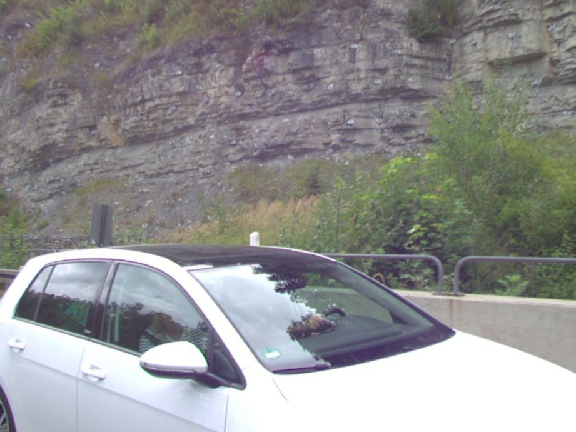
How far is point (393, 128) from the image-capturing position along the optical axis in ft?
91.3

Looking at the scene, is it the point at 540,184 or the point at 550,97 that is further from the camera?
the point at 550,97

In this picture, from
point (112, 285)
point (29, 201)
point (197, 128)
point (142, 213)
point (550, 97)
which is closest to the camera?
point (112, 285)

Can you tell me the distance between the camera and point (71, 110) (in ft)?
114

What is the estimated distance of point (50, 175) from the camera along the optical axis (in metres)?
34.9

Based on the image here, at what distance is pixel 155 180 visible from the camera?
104 feet

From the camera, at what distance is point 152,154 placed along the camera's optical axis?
32302 millimetres

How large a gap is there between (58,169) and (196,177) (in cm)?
940

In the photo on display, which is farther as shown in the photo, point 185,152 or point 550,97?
point 185,152

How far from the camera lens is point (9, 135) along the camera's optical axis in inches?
1530

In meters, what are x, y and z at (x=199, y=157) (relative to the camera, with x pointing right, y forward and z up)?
(-4.28, 30.49, 2.78)

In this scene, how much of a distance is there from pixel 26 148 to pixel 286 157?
1735 centimetres

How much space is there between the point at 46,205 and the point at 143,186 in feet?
23.2

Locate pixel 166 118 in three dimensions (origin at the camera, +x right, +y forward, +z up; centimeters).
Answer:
(-613, 3196, 479)

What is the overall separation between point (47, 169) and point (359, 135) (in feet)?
64.7

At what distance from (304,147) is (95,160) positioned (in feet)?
40.2

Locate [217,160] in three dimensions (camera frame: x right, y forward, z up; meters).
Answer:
(-3.33, 29.88, 2.55)

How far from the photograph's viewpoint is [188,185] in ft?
98.8

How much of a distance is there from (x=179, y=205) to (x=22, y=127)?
48.5 ft

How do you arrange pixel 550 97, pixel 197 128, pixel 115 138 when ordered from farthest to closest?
pixel 115 138, pixel 197 128, pixel 550 97

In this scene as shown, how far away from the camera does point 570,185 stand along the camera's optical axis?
35.9ft

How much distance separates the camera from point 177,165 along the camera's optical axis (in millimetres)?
30811

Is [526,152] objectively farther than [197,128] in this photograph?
No
